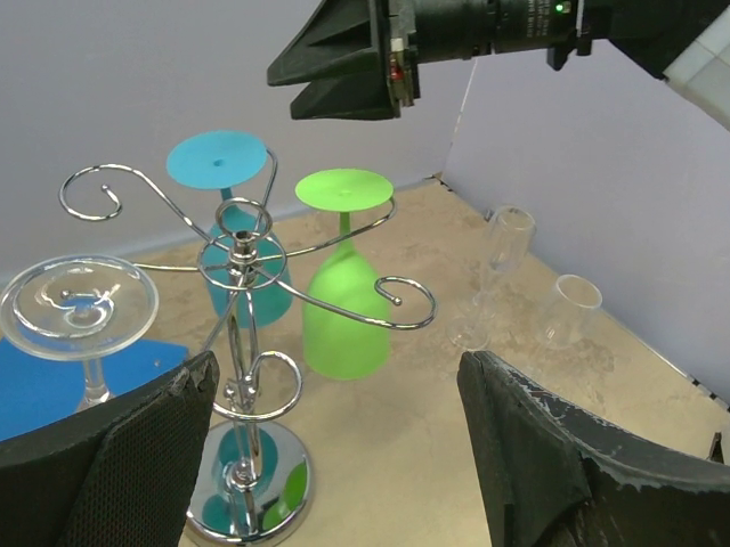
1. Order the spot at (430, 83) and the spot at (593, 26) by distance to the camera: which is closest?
the spot at (593, 26)
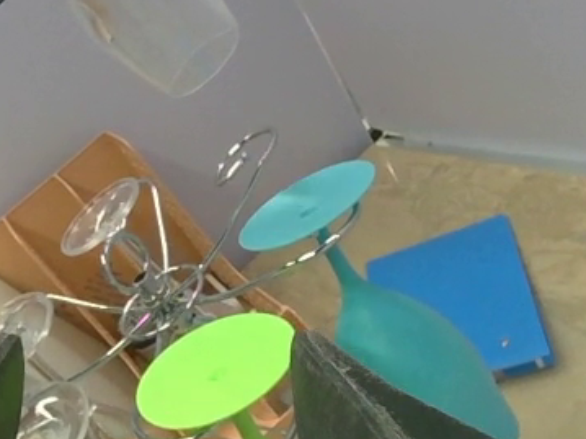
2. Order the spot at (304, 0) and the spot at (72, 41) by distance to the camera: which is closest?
the spot at (72, 41)
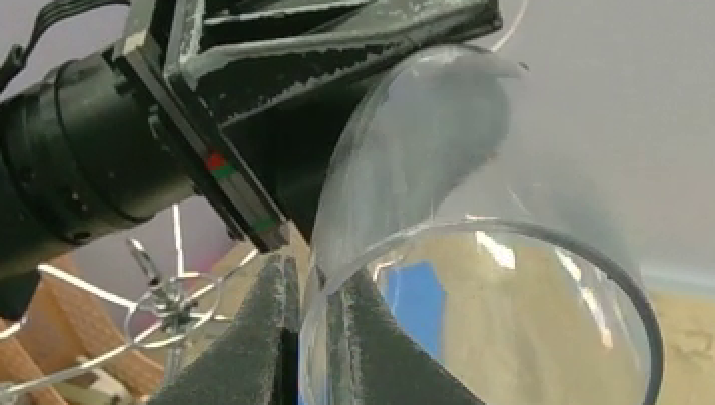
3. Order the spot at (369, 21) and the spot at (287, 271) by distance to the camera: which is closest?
the spot at (287, 271)
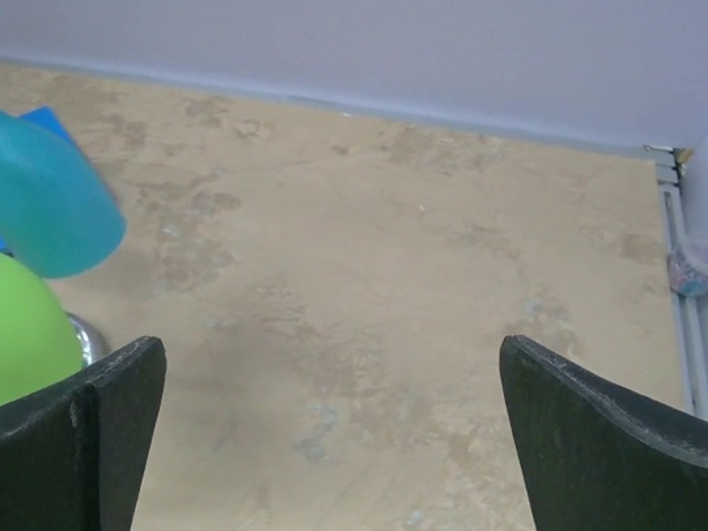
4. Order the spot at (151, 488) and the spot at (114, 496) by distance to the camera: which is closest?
the spot at (114, 496)
